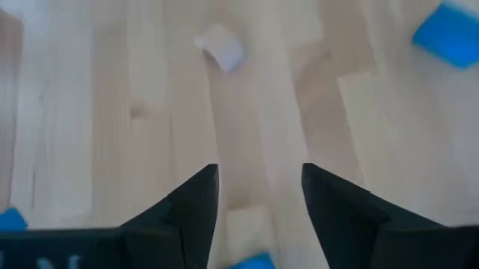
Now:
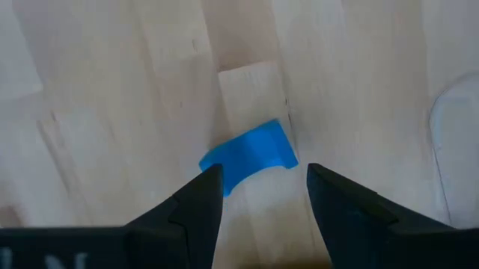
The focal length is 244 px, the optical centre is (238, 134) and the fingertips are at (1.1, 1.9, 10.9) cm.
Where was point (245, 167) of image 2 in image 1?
out of view
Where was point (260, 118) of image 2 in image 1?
[255, 249]
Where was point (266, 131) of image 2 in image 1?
[259, 261]
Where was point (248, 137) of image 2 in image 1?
[244, 265]
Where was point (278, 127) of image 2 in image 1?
[268, 259]
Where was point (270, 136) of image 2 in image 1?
[262, 265]
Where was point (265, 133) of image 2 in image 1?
[258, 263]
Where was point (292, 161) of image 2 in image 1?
out of view
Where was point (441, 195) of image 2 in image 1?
out of view
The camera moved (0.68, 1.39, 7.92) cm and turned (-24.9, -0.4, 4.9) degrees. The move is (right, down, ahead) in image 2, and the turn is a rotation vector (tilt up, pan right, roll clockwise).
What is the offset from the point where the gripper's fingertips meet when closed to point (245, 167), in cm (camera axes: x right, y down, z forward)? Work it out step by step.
Match in image 1: out of view, so can't triangulate
Depth by eye ≈ 18.4 cm
Right of the camera = (x - centre x) × depth / focal length = (245 - 238) × 18.4 / 244 = 0.5 cm
Down from the camera = (y - centre y) × depth / focal length = (167 - 134) × 18.4 / 244 = 2.5 cm
Offset = (right, down, depth) - fingertips = (0.5, 2.5, 18.4) - (1.1, 1.9, 10.9) = (-0.6, 0.6, 7.5) cm
If I closed now, would that point be between the fingertips? no
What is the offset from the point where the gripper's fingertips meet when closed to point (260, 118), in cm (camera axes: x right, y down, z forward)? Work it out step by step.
Match in image 1: (255, 249)
Lens distortion: small, but the point shifts too little to triangulate reliably
Depth by eye ≈ 18.9 cm
Right of the camera = (x - centre x) × depth / focal length = (260 - 238) × 18.9 / 244 = 1.7 cm
Down from the camera = (y - centre y) × depth / focal length = (118 - 134) × 18.9 / 244 = -1.2 cm
Offset = (right, down, depth) - fingertips = (1.7, -1.2, 18.9) - (1.1, 1.9, 10.9) = (0.6, -3.1, 8.0) cm
If I closed now, would that point be between the fingertips? no
